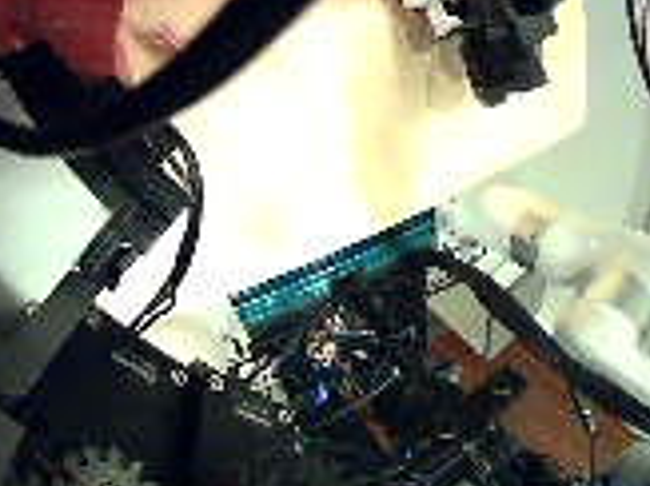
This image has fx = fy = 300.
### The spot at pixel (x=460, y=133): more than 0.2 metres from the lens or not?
yes

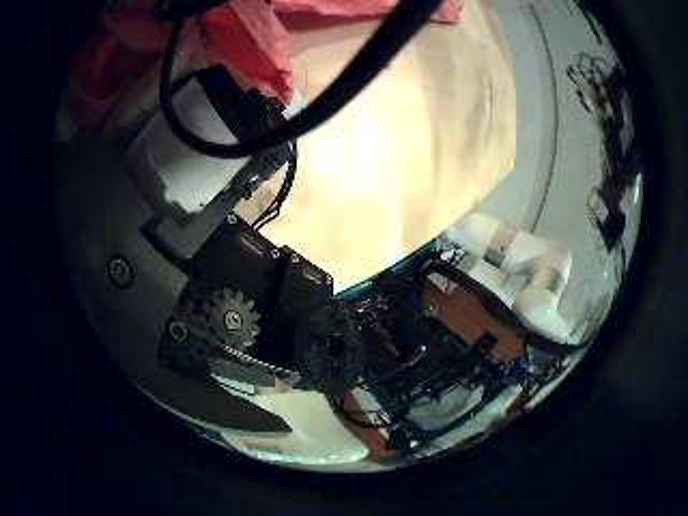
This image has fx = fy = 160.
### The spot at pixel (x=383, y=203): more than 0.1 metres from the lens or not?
yes

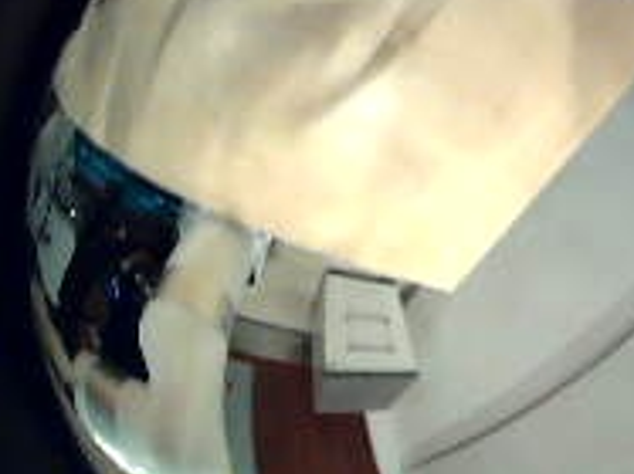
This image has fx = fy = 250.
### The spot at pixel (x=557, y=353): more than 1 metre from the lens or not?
no

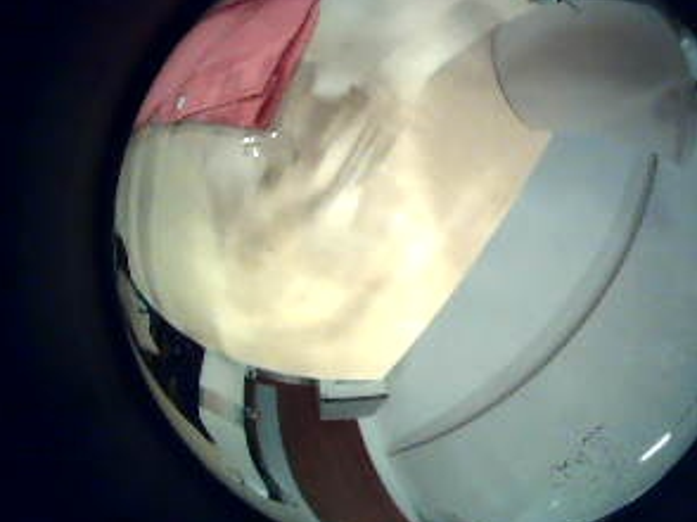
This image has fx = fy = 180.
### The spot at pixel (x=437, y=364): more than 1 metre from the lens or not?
no

